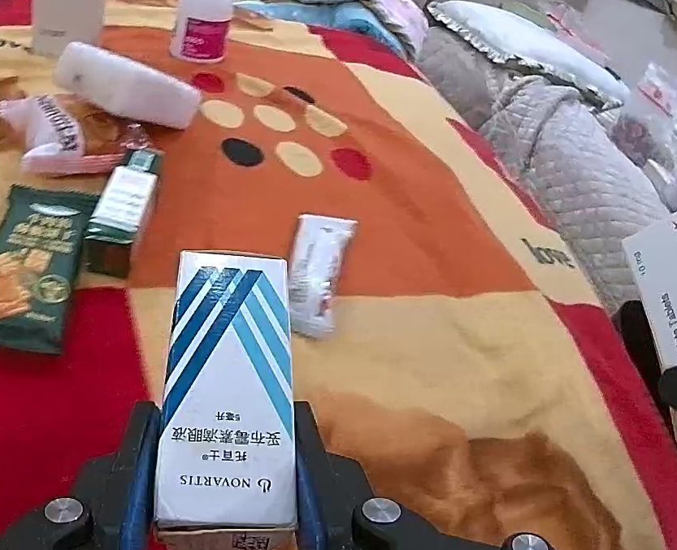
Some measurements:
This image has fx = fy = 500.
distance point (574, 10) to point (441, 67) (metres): 0.929
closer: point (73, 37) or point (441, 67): point (73, 37)
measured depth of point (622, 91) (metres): 1.465
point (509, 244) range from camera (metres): 0.355
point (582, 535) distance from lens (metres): 0.200
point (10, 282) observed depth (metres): 0.173
